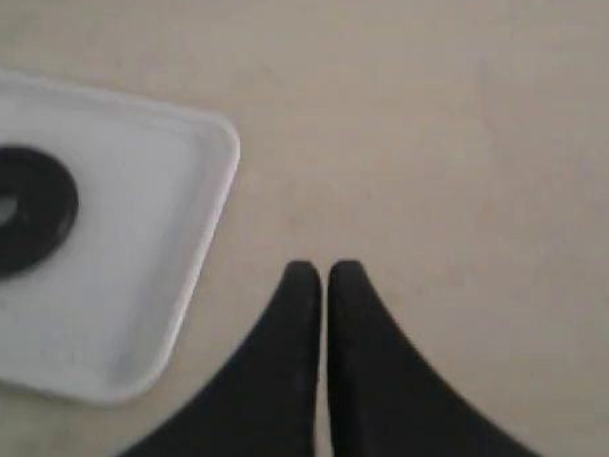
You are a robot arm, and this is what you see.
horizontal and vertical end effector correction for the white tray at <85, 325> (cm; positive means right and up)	-13.8, -16.1
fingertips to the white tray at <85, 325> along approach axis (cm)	21.1
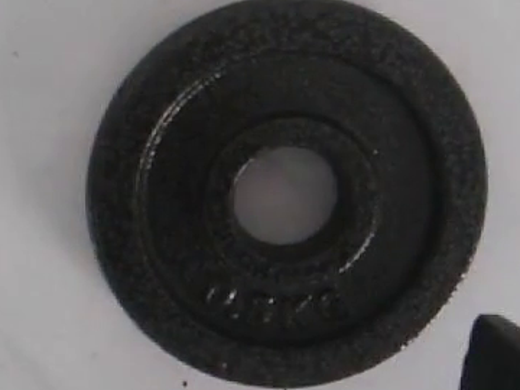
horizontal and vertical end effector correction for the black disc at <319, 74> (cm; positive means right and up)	1.9, 3.8
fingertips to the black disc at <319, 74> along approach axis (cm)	4.9
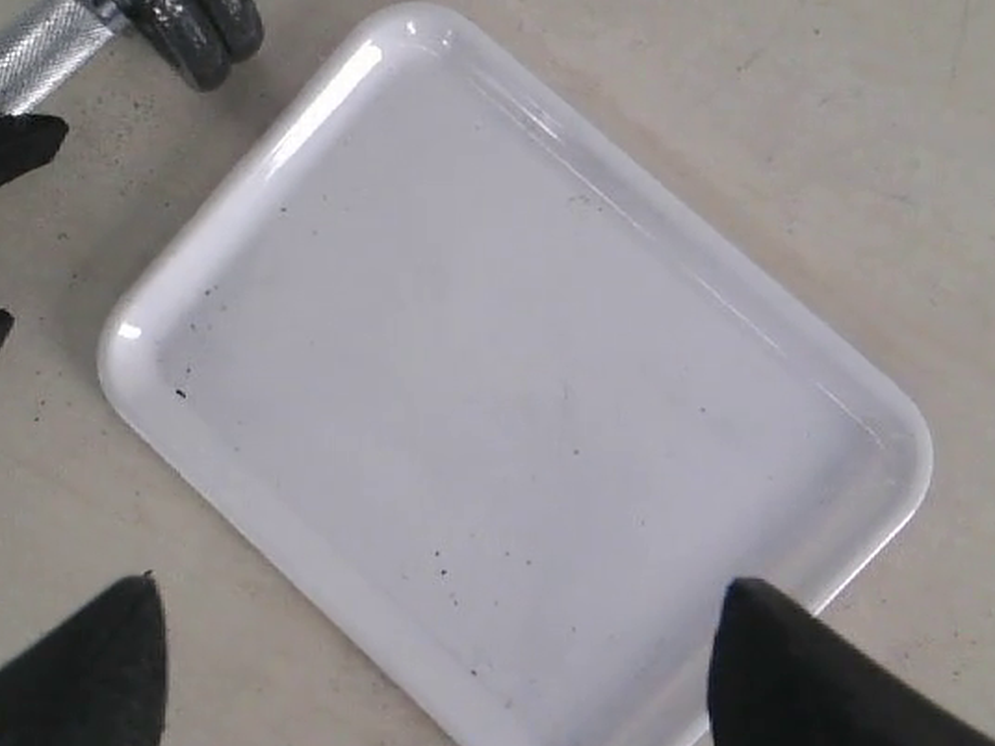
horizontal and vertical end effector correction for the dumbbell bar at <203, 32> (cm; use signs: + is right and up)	-7.3, 7.8
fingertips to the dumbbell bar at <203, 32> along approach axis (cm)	20.4
